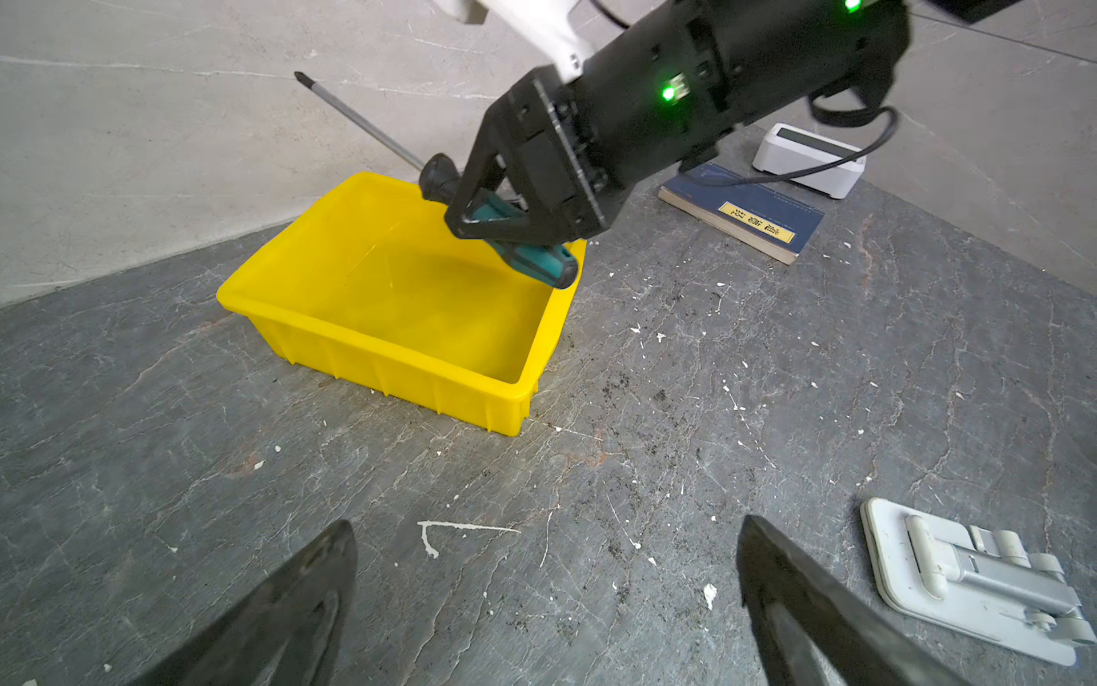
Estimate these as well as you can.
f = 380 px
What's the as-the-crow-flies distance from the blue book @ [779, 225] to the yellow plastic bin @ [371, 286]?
A string stretched from the blue book @ [779, 225] to the yellow plastic bin @ [371, 286] would measure 494 millimeters.
